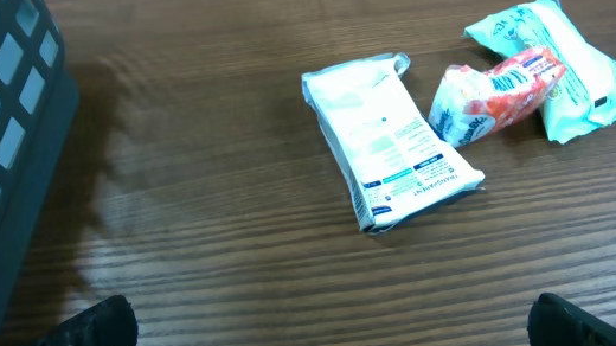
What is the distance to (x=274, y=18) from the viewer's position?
1.098ft

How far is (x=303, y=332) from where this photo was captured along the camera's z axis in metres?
0.20

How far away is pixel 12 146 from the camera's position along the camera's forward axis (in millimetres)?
210

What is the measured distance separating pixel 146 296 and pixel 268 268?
68 mm

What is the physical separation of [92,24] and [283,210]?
0.807 ft

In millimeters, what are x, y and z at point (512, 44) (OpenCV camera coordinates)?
(147, -92, 266)

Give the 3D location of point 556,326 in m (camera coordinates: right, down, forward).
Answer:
(0.054, 0.033, 0.078)

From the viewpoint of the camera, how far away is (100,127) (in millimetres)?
281

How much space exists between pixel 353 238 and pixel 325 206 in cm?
2.7

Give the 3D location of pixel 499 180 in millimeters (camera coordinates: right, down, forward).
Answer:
(125, 5, 242)

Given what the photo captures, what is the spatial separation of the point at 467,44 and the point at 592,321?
0.28 metres

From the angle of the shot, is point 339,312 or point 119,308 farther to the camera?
point 339,312

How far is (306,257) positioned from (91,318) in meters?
0.15

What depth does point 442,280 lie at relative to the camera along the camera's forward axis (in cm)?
21.2

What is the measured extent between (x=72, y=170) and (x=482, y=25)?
30.6cm

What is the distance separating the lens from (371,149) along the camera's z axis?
0.750ft

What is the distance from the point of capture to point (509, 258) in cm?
21.6

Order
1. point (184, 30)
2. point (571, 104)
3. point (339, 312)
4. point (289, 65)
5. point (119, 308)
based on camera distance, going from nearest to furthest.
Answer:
point (119, 308)
point (339, 312)
point (571, 104)
point (289, 65)
point (184, 30)

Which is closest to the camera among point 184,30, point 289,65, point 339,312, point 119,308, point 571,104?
point 119,308

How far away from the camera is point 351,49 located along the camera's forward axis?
0.31 meters

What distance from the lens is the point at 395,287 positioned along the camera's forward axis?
0.694 feet

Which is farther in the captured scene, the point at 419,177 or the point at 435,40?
the point at 435,40

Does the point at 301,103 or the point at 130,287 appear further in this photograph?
the point at 301,103
